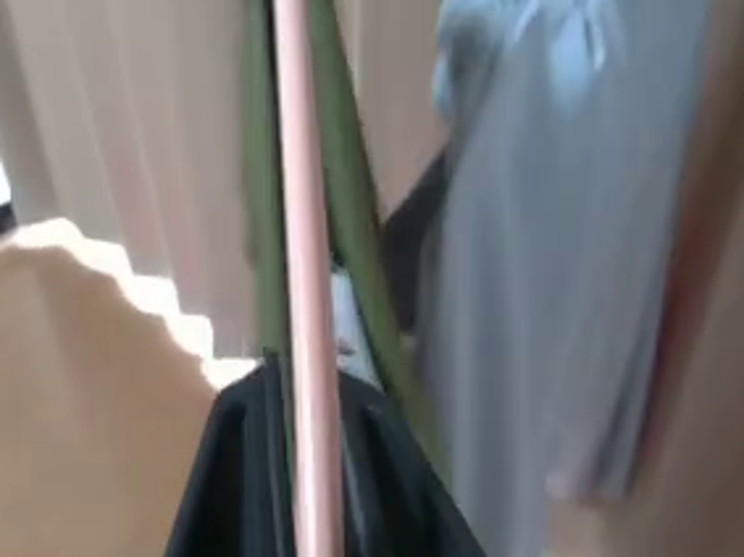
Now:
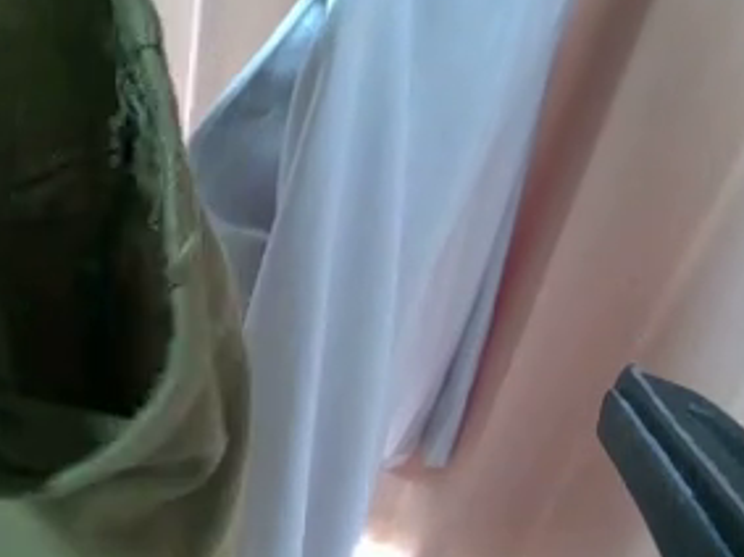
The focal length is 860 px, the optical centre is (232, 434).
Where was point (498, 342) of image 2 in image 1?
[668, 378]
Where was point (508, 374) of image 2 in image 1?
[682, 407]
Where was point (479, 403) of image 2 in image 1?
[655, 435]
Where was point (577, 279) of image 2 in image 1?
[741, 317]
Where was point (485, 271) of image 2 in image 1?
[648, 314]
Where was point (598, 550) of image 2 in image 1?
out of view
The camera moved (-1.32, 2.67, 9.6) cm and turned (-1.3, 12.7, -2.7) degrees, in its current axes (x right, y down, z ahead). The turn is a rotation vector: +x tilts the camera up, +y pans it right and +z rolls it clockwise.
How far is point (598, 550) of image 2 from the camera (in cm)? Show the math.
Match in image 1: out of view, so can't triangulate
Estimated depth ≈ 83.6 cm
